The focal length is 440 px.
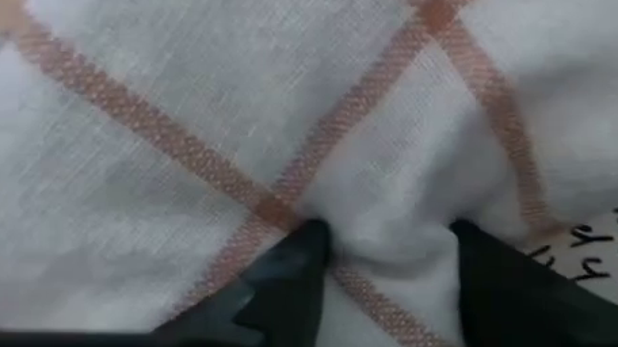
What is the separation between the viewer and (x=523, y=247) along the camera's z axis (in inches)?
4.01

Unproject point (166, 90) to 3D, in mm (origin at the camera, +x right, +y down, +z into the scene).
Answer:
(-29, -17, 92)

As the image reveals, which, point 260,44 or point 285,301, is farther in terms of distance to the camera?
point 260,44

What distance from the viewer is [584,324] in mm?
58

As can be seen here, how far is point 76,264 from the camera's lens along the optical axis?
0.333 feet

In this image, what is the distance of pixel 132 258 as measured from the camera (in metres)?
0.103

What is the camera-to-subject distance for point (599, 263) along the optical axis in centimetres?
10.1

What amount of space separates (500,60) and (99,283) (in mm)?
100

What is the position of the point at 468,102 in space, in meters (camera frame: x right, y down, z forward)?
(0.033, -0.015, 0.089)

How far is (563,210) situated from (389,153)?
42 mm

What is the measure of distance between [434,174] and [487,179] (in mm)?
13

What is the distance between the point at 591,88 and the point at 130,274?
10.9cm

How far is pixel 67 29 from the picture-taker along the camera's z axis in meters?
0.088

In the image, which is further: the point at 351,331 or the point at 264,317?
the point at 351,331

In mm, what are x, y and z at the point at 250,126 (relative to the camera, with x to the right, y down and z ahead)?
(-12, -10, 96)

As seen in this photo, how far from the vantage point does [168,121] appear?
94 mm

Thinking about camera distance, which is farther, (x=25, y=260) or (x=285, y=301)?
(x=25, y=260)

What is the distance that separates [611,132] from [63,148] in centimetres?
11.4

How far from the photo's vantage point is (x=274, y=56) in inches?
3.61

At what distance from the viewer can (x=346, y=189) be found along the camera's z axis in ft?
0.319
